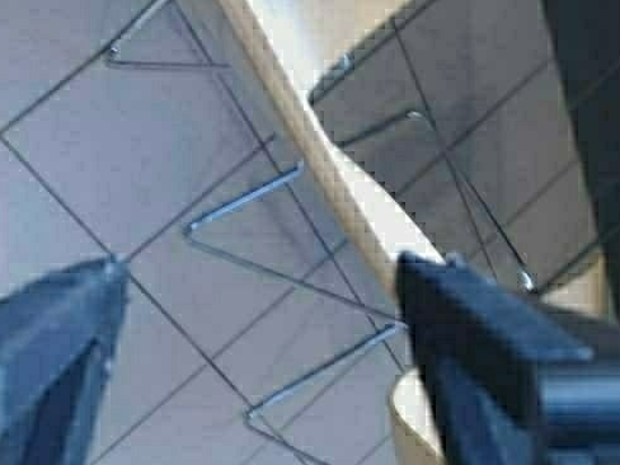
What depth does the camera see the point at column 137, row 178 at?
~1.19 m
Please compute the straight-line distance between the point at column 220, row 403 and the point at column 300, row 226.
~0.36 m
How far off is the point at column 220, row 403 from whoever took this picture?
~1.48 m
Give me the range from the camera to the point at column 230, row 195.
~1.28 m
